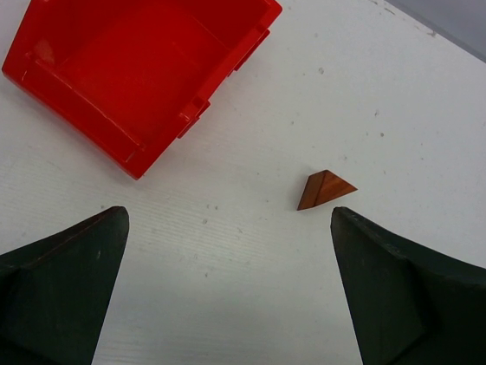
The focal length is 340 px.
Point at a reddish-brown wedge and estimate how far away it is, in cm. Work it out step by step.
Pixel: (324, 187)
Edges: (317, 172), (327, 201)
Apparent size = sqrt((327 - 317)^2 + (201 - 172)^2) = 31 px
True size ≈ 3.1 cm
Distance from the camera = focal length * true size / apparent size = 340 * 3.1 / 31 = 34.0 cm
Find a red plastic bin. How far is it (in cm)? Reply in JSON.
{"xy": [126, 47], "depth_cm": 29.6}
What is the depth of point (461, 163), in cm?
46.8
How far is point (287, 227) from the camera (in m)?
0.33
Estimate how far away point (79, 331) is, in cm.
10.6
